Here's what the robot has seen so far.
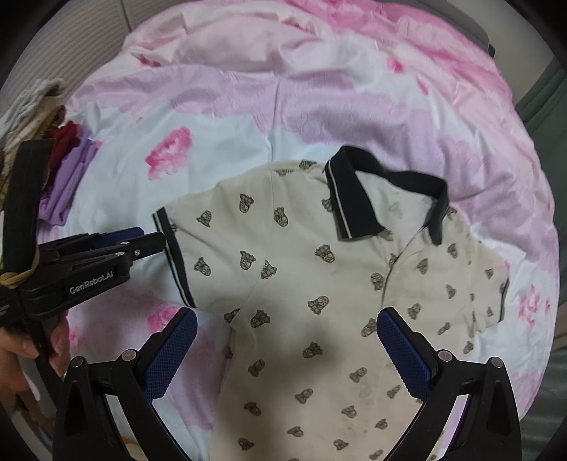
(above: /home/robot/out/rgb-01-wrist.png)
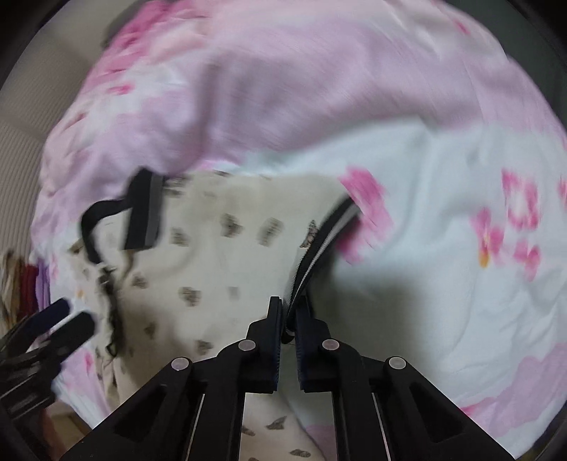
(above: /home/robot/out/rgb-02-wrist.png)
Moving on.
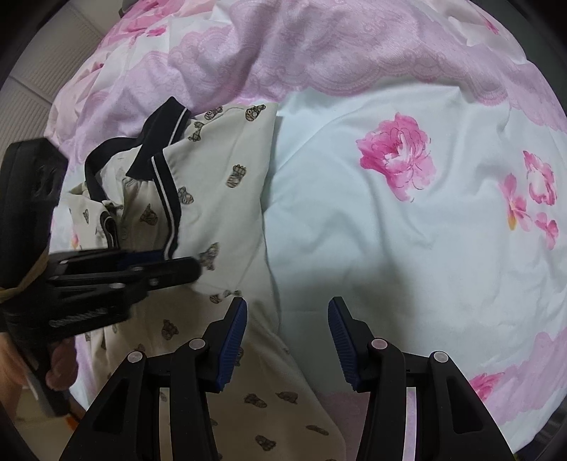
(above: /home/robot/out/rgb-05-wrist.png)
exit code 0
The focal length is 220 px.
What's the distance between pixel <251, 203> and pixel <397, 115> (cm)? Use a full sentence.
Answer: Taking depth into account, pixel <251, 203> and pixel <397, 115> are 13.6 cm apart.
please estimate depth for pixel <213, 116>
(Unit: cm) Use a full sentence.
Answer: The scene depth at pixel <213, 116> is 17.5 cm.
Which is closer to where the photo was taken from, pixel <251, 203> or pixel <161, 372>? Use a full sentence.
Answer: Out of pixel <251, 203> and pixel <161, 372>, closest to the camera is pixel <161, 372>.
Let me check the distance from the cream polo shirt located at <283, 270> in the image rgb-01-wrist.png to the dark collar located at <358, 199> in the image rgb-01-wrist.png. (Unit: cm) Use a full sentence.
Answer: Taking depth into account, the cream polo shirt located at <283, 270> in the image rgb-01-wrist.png and the dark collar located at <358, 199> in the image rgb-01-wrist.png are 10.5 cm apart.
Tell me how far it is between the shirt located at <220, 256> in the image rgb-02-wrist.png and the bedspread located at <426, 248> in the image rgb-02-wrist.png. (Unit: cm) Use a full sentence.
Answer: The direct distance between the shirt located at <220, 256> in the image rgb-02-wrist.png and the bedspread located at <426, 248> in the image rgb-02-wrist.png works out to 16.5 cm.
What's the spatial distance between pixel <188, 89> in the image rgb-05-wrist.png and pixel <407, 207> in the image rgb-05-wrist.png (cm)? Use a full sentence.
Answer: Pixel <188, 89> in the image rgb-05-wrist.png and pixel <407, 207> in the image rgb-05-wrist.png sit about 23.0 cm from each other.
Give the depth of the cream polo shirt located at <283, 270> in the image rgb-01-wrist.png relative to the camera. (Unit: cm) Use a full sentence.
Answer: The estimated depth of the cream polo shirt located at <283, 270> in the image rgb-01-wrist.png from the camera is 22.2 cm.
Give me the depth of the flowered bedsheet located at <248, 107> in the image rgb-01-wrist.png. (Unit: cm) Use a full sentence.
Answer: The distance from the camera to the flowered bedsheet located at <248, 107> in the image rgb-01-wrist.png is 23.6 cm.
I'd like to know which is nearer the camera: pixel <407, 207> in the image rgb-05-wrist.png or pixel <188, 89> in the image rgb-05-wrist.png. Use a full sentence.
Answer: Between pixel <407, 207> in the image rgb-05-wrist.png and pixel <188, 89> in the image rgb-05-wrist.png, the one more in the foreground is pixel <407, 207> in the image rgb-05-wrist.png.
